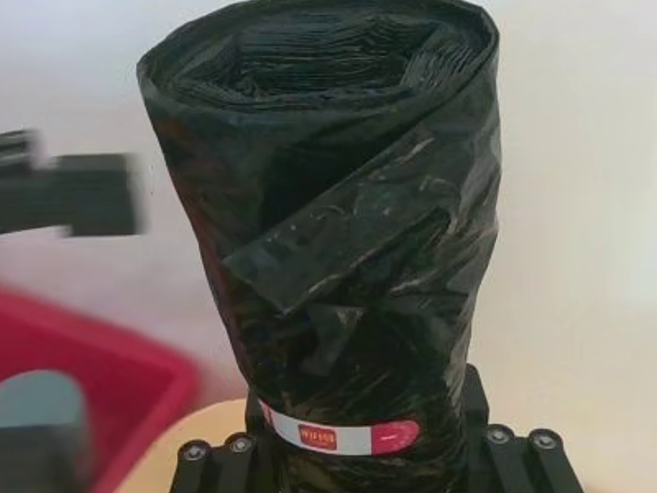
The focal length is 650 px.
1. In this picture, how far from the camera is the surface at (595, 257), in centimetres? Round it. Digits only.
22
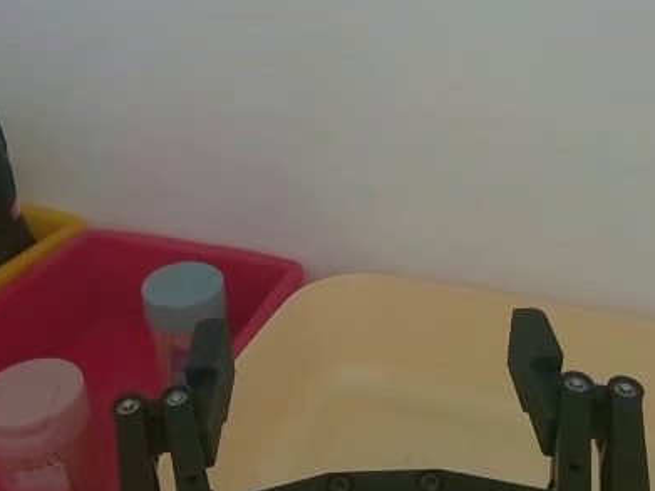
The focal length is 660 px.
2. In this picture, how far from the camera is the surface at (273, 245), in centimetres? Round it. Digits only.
47
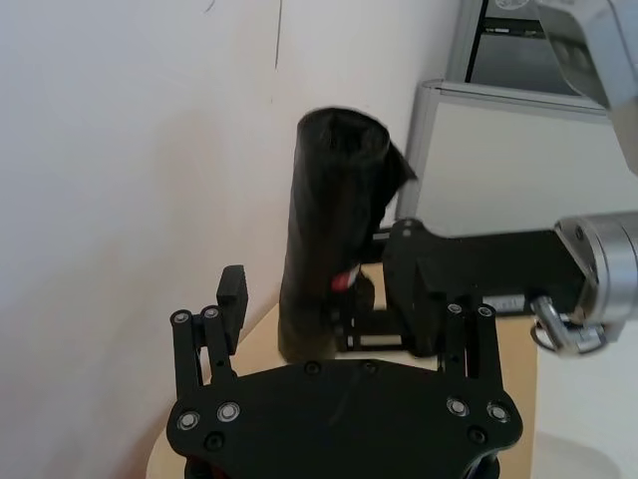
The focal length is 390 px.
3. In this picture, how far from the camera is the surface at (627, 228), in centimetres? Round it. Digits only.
18
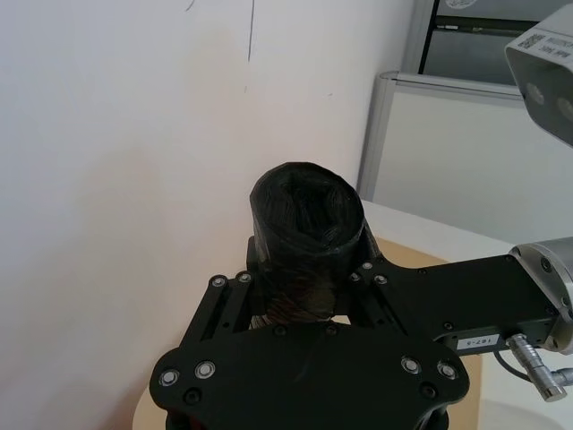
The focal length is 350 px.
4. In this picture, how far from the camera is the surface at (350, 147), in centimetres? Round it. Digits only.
68
